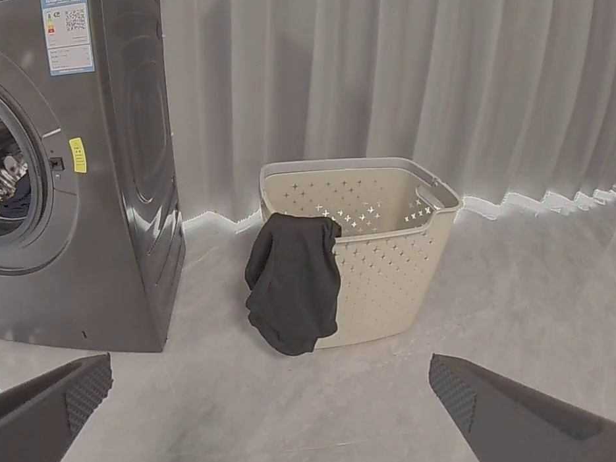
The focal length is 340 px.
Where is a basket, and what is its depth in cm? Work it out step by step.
Location: (394, 213)
Opposite edges: (358, 158), (370, 340)
Span in the image = sqrt((370 - 358)^2 + (340 - 158)^2) = 182 px
Actual span: about 41.9 cm
Distance = focal length * actual span / span in the image = 340 * 41.9 / 182 = 78.3 cm
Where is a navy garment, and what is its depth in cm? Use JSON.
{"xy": [293, 277], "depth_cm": 54.9}
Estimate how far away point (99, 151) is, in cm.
47.0
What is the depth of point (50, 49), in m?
0.397
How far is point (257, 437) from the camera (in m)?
0.537
